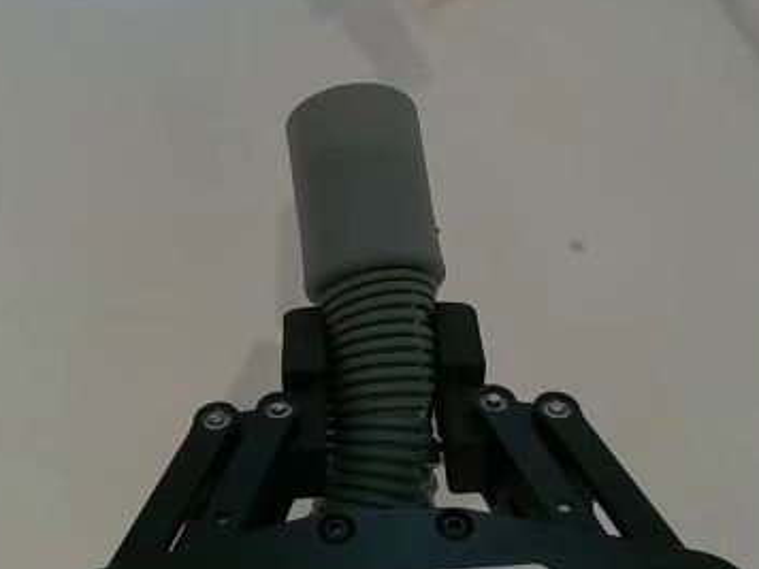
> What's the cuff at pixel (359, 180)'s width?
approximately 1.1 inches
